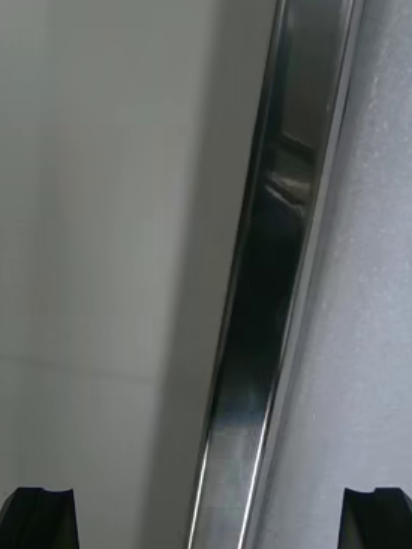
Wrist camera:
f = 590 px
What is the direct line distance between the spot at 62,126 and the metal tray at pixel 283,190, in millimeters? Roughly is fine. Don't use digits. Fifty-two millimetres.
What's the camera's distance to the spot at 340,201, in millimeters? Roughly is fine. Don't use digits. One hundred twenty-three millimetres.
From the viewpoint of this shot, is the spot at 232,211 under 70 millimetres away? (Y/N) N.
